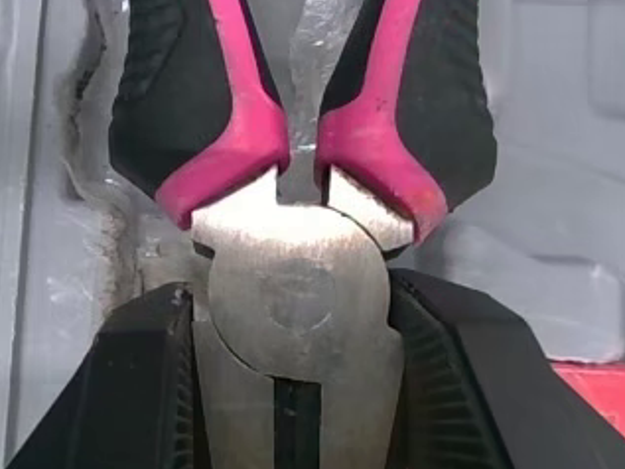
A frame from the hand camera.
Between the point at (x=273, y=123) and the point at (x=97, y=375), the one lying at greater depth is the point at (x=273, y=123).
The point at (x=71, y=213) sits 11.5 centimetres from the camera.
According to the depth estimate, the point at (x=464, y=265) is 12.4 centimetres from the camera.
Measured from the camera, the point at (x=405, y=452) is 8.6 centimetres away.
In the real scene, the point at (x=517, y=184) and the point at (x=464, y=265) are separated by 2.3 centimetres, point to point.
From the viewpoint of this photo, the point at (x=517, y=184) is 13.9 centimetres away.
